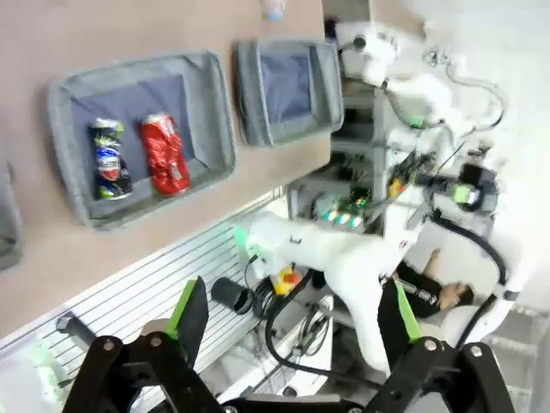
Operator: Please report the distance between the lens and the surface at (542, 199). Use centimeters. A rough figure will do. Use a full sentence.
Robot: Looking through the camera, the surface at (542, 199) is about 246 centimeters away.
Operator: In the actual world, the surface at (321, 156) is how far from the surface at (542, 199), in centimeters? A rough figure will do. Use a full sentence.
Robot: The distance separating the surface at (321, 156) and the surface at (542, 199) is roughly 308 centimeters.
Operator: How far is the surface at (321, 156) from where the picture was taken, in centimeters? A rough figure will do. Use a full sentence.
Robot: The surface at (321, 156) sits 91 centimeters from the camera.
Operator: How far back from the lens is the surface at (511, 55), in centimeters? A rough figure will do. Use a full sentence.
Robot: In camera coordinates, the surface at (511, 55) has a depth of 220 centimeters.
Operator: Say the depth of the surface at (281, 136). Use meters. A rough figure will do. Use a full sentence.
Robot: The surface at (281, 136) sits 0.71 meters from the camera.
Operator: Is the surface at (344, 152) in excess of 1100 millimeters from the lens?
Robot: yes
